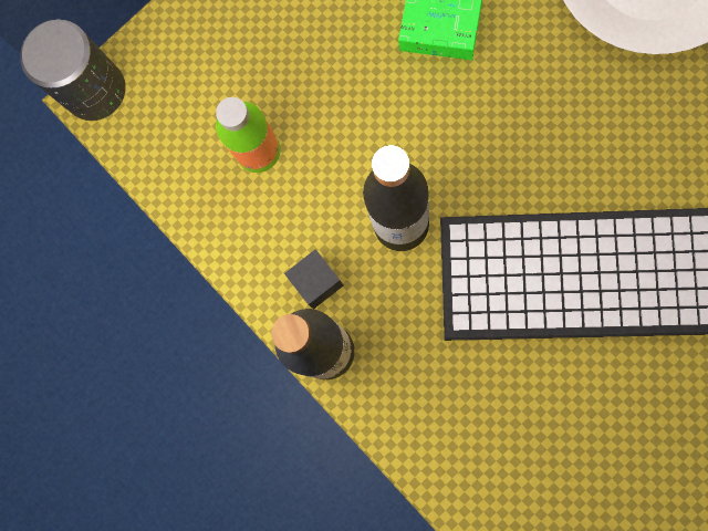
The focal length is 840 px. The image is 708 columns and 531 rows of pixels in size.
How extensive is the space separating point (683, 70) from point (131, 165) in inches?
24.21

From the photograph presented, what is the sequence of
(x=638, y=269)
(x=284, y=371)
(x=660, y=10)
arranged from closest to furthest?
(x=638, y=269) → (x=660, y=10) → (x=284, y=371)

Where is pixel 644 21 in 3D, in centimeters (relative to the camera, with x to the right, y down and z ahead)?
(31.5, -26.5, 91.1)

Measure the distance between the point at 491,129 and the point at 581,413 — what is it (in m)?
0.314

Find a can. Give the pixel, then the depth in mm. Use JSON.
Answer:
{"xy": [72, 70], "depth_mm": 850}

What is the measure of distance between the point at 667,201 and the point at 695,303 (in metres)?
0.112

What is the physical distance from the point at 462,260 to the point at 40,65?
0.477 meters

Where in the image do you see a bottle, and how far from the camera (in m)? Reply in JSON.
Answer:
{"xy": [397, 200], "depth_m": 0.731}

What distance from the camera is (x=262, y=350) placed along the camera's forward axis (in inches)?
72.43

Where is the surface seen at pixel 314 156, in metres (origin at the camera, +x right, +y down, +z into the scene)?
(-0.043, -0.120, 0.926)

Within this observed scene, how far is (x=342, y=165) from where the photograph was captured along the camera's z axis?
92.1 centimetres

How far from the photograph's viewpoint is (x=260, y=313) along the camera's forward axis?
0.903 metres

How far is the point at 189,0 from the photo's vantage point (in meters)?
0.971

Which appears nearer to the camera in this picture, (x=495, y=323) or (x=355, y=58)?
(x=495, y=323)

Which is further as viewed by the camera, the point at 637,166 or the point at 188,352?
the point at 188,352

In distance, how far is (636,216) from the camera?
86.8cm

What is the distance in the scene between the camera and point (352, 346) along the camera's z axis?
2.832 feet

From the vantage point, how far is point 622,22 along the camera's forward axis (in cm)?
90.9

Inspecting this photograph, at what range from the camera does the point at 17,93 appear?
1996mm

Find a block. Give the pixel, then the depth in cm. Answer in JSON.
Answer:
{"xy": [313, 279], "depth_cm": 86.1}
